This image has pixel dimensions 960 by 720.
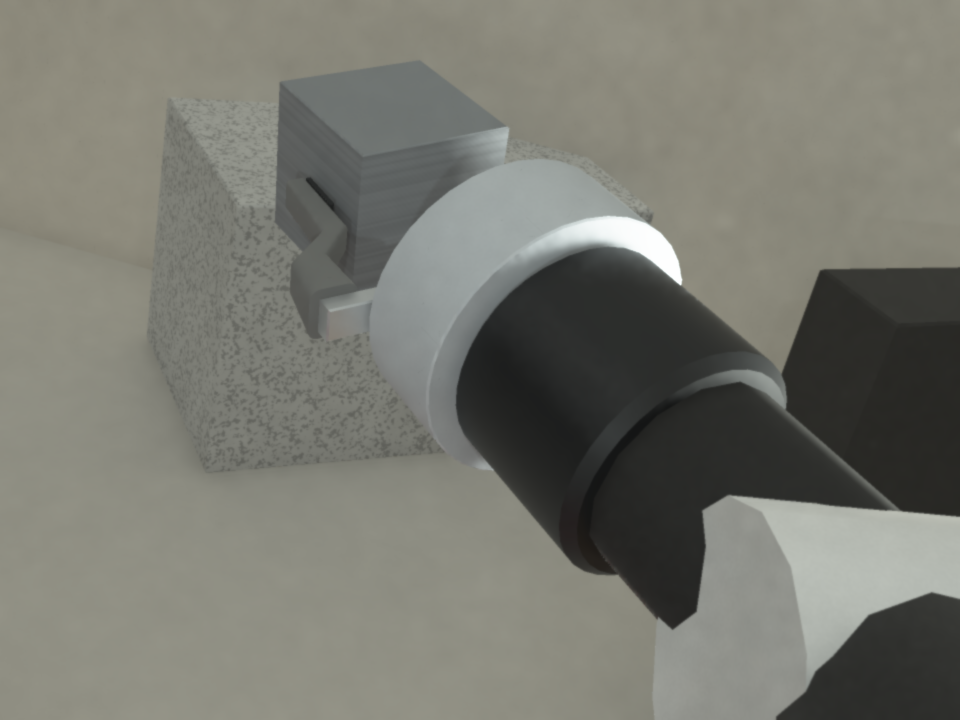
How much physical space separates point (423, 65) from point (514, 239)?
4.93 inches

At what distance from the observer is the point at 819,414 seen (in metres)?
1.865

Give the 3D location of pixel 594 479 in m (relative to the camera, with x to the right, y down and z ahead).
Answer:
(0.026, 0.027, 0.282)

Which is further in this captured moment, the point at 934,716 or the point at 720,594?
the point at 720,594

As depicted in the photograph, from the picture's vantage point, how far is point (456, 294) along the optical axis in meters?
0.308

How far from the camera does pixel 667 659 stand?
0.274 metres

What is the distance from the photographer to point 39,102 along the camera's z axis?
9.525ft

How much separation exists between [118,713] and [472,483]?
90.9 centimetres

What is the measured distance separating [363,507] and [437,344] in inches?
82.74

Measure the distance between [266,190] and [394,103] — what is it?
184.9 cm

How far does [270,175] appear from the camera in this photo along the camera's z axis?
2.251 metres

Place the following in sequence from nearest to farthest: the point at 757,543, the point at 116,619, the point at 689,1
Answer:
1. the point at 757,543
2. the point at 116,619
3. the point at 689,1

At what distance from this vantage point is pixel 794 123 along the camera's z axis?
2584 mm

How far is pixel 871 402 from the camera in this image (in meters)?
1.785

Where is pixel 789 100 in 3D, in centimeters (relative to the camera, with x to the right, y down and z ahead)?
(63.4, -53.2, 256.5)

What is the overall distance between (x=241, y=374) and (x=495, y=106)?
843mm

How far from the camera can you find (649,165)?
268.3 centimetres

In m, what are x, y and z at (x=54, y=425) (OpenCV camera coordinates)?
(-0.818, 0.126, 2.407)

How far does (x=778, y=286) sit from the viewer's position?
9.007ft

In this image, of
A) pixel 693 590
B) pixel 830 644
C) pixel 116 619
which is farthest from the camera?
pixel 116 619

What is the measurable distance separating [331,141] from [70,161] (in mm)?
2775
